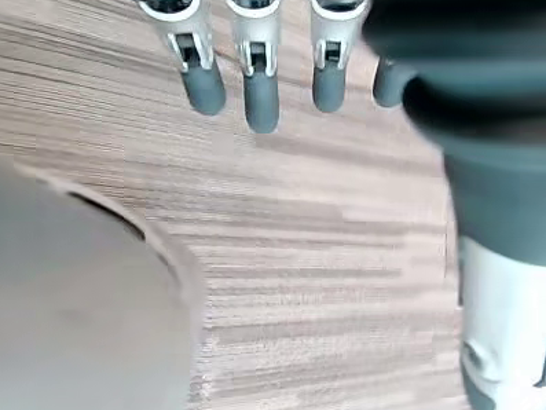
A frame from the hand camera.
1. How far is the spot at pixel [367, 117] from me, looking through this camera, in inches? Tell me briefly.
The estimated depth of the spot at pixel [367, 117] from the camera is 28.6 in.
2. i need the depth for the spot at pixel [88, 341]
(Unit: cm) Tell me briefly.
From where the picture was taken, the spot at pixel [88, 341] is about 14.9 cm away.
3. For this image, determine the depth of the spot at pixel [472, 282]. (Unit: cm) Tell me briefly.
The camera sees the spot at pixel [472, 282] at a depth of 11.5 cm.
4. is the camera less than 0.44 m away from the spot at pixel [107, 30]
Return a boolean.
false
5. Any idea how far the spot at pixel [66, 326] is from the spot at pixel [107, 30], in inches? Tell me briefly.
distance from the spot at pixel [66, 326] to the spot at pixel [107, 30] is roughly 19.9 in
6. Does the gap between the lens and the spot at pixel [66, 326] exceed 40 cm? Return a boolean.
false
